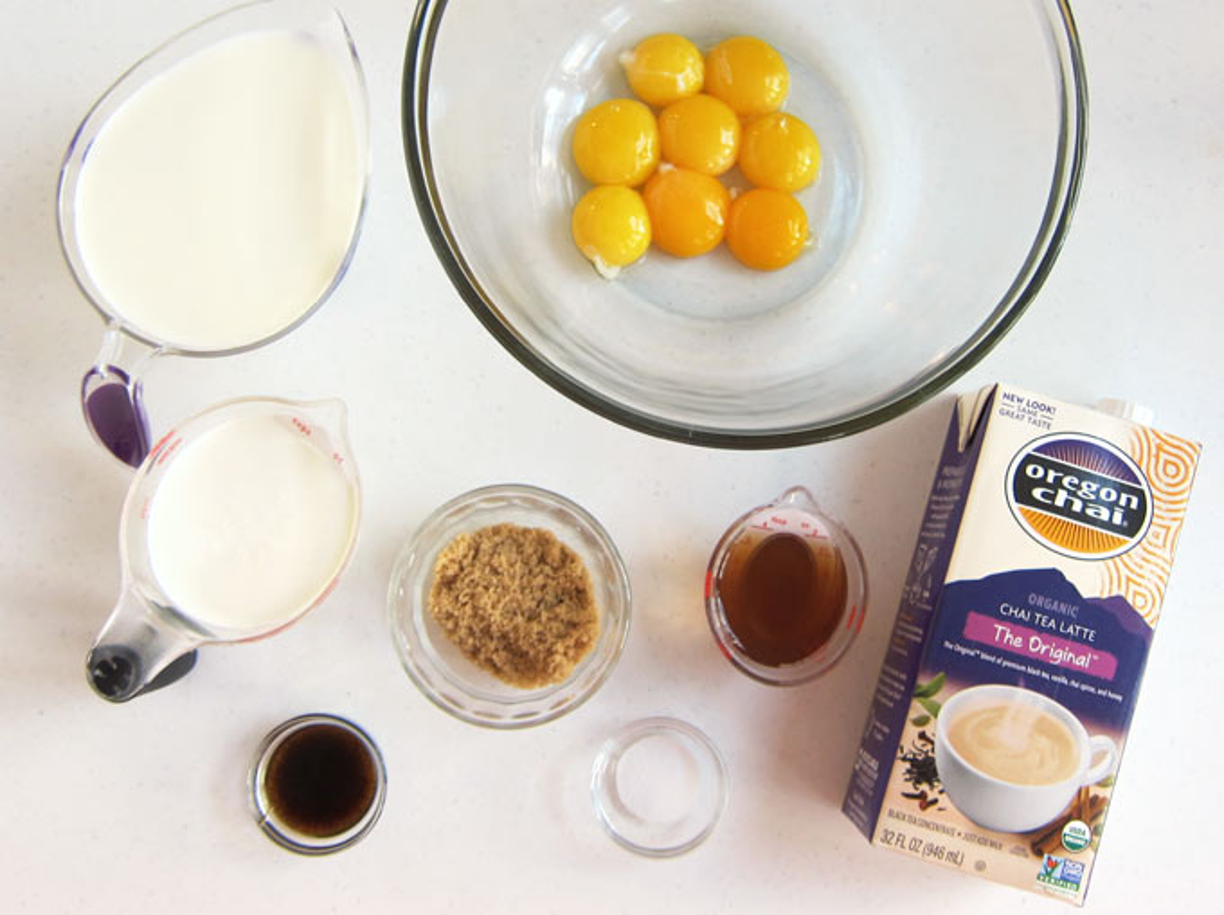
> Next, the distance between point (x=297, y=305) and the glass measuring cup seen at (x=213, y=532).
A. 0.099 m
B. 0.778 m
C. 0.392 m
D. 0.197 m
A
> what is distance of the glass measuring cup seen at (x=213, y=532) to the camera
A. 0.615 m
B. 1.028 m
A
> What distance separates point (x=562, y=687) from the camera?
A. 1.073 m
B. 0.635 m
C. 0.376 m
B
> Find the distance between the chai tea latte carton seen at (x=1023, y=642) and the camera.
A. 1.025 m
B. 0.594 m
B
